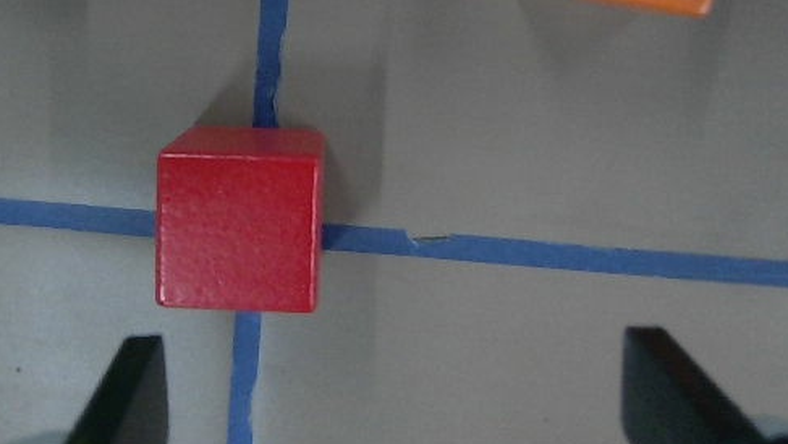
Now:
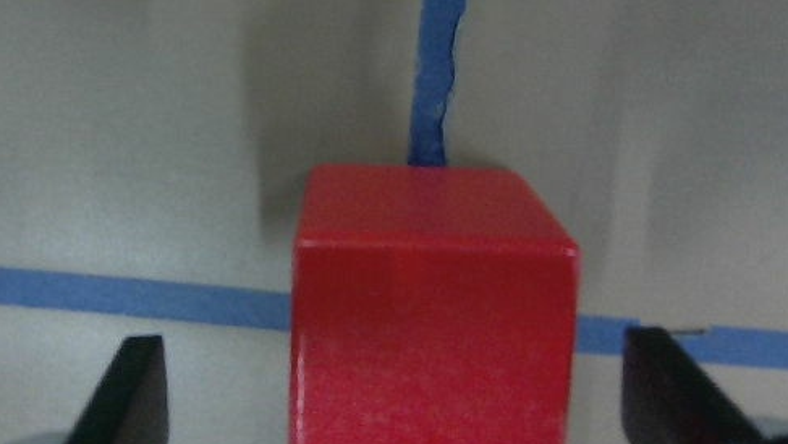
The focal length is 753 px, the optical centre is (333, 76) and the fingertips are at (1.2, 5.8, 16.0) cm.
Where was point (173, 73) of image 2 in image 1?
[102, 69]
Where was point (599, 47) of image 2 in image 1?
[370, 51]
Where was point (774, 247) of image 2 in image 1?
[488, 182]
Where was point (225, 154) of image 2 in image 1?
[135, 121]
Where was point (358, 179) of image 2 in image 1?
[215, 132]
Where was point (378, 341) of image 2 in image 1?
[206, 212]
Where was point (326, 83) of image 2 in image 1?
[199, 75]
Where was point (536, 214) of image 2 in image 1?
[311, 146]
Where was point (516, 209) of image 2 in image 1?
[301, 144]
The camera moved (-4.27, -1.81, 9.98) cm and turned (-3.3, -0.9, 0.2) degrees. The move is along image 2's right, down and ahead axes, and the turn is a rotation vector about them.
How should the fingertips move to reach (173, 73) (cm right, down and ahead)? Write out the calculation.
Match in image 1: (102, 69)
Lens distortion: small
Without the rotation = (102, 69) rotated by (3.3, 0.9, -0.2) degrees = (114, 26)
Disparity in x = 114 - 173 = -59 px
Pixels from centre = 114 - 333 = -219 px
Depth = (focal length · move right - pixels from centre · move ahead) / disparity = (753 · (-4.27) - (-219) · 9.98) / (-59) = (-3215.31 - (-2185.62)) / (-59) = -1029.69 / (-59) = 17.5 cm
Right of the camera = (x - centre x) · depth / focal length = (173 - 333) · 17.5 / 753 = -3.7 cm
Down from the camera = (y - centre y) · depth / focal length = (73 - 76) · 17.5 / 753 = -0.1 cm
From the fingertips = (right, down, depth) - fingertips = (-3.7, -0.1, 17.5) - (1.2, 5.8, 16.0) = (-4.9, -5.9, 1.5) cm
Would closing now pinch that exact spot? no
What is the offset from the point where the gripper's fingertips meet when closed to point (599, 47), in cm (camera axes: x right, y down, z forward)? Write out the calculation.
Match in image 1: (370, 51)
Lens distortion: small
Without the rotation = (370, 51) rotated by (3.3, 0.9, -0.2) degrees = (382, 7)
Disparity in x = 382 - 599 = -217 px
Pixels from centre = 382 - 333 = 49 px
Depth = (focal length · move right - pixels from centre · move ahead) / disparity = (753 · (-4.27) - 49 · 9.98) / (-217) = (-3215.31 - 489.02) / (-217) = -3704.33 / (-217) = 17.1 cm
Right of the camera = (x - centre x) · depth / focal length = (599 - 333) · 17.1 / 753 = 6.0 cm
Down from the camera = (y - centre y) · depth / focal length = (47 - 76) · 17.1 / 753 = -0.7 cm
From the fingertips = (right, down, depth) - fingertips = (6.0, -0.7, 17.1) - (1.2, 5.8, 16.0) = (4.8, -6.5, 1.1) cm
Would closing now pinch that exact spot? no
